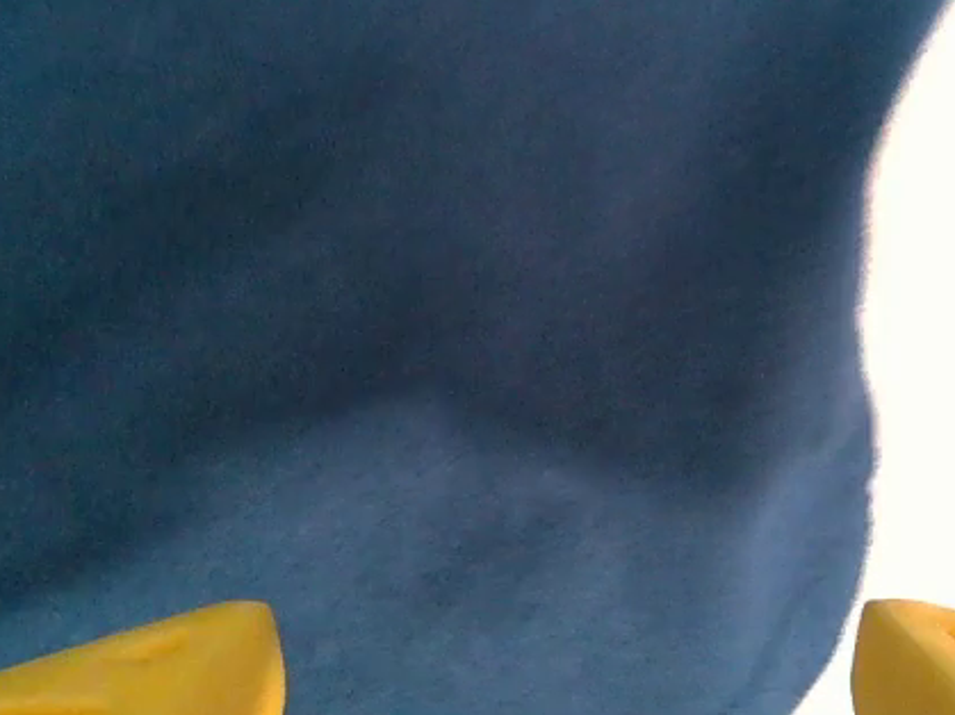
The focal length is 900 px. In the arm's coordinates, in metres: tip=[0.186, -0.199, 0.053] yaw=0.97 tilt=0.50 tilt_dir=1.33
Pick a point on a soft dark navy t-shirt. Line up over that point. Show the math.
Soft dark navy t-shirt: at (356, 149)
Going straight down, the gripper lands at: (450, 506)
Offset right in the image: about -0.011 m
Offset up in the image: about 0.050 m
Image right, in the arm's axes = (cos(yaw), sin(yaw)) = (cos(0.97), sin(0.97)) = (0.565, 0.825)
Image up, in the arm's axes = (-sin(yaw), cos(yaw)) = (-0.825, 0.565)
Move = offset right * image right + offset up * image up = -0.011 * (0.565, 0.825) + 0.050 * (-0.825, 0.565) = (-0.047, 0.019) m
Goal = tip + move = (0.186, -0.199) + (-0.047, 0.019) = (0.139, -0.180) m
Length of the move = sqrt((-0.047)^2 + 0.019^2) = 0.051 m
Already lined up (within 0.02 m)? 0.051 >= 0.02, so no
